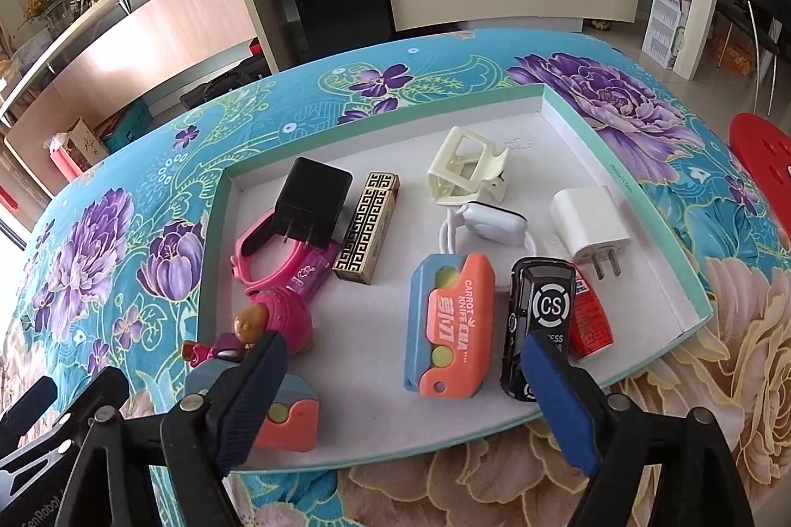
How long would a straight line from the white charger seen at column 592, row 224 to the black charger seen at column 308, row 203 be?
Around 0.166 m

How long would a straight line from the orange-and-blue carrot knife seen at column 450, row 325 to the gold patterned case seen at column 368, row 227 be?
Around 0.086 m

How long would a straight line from the tray seen at column 368, row 351 to the pink watch seen at column 264, row 260 be?
Around 0.102 m

How wide is the gold patterned case where the fingers would close on it?
Around 0.023 m

